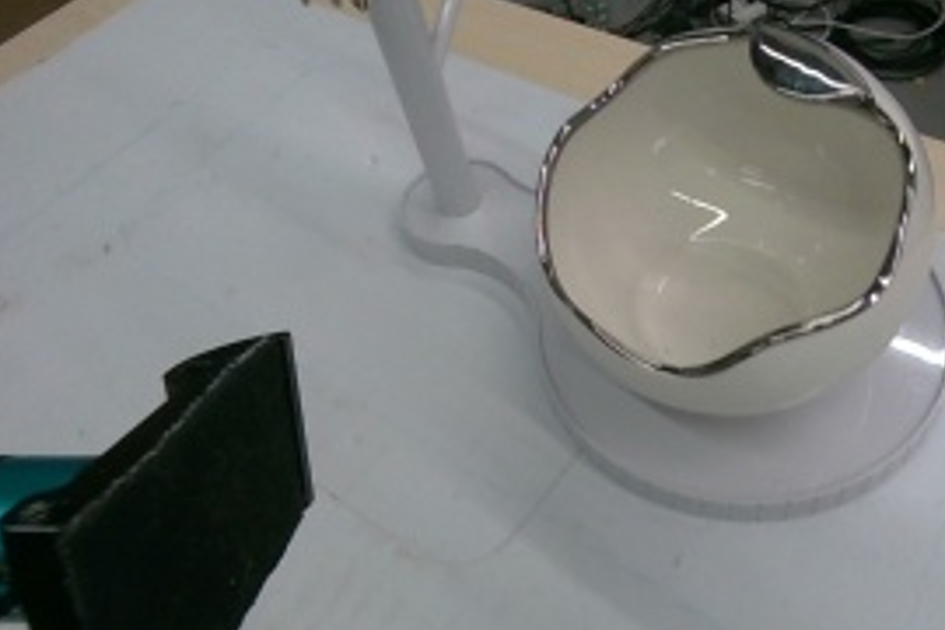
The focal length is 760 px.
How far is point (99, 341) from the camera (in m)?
0.35
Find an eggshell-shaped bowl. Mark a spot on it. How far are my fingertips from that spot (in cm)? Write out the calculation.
Where the fingertips would meet: at (636, 389), depth ≈ 11.2 cm
Eggshell-shaped bowl: at (733, 197), depth ≈ 30.5 cm
Forward = object depth − fingertip depth = 30.5 − 11.2 = 19.3 cm
Right of the fingertips ≈ 5.4 cm
Down from the fingertips ≈ -6.3 cm
Total distance = √(forward² + right² + down²) = √(19.3² + 5.4² + (-6.3)²) = 21.0 cm
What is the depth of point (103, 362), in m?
0.35
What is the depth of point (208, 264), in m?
0.38
